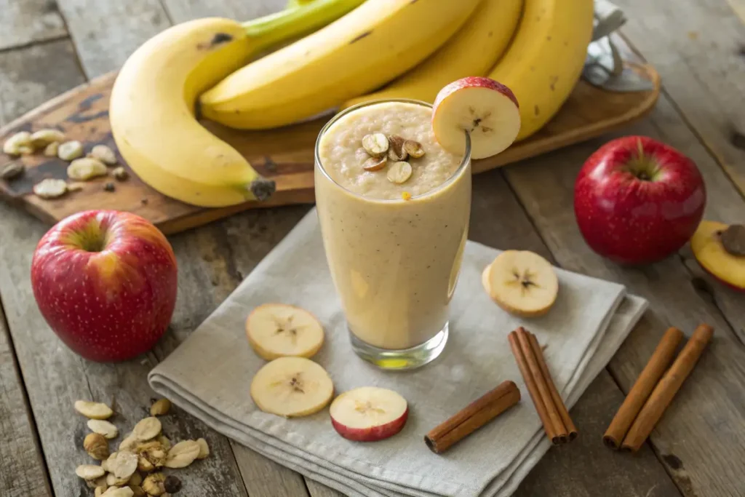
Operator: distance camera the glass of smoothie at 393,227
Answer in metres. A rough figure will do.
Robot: 0.61 m.
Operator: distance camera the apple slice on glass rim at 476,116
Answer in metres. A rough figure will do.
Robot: 0.60 m.
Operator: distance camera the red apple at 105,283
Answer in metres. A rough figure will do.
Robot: 0.66 m.
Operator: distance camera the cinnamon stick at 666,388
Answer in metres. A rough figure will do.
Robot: 0.67 m.
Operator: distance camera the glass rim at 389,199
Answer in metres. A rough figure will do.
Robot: 0.60 m.
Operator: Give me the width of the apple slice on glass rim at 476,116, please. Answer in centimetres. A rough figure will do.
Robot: 4 cm.
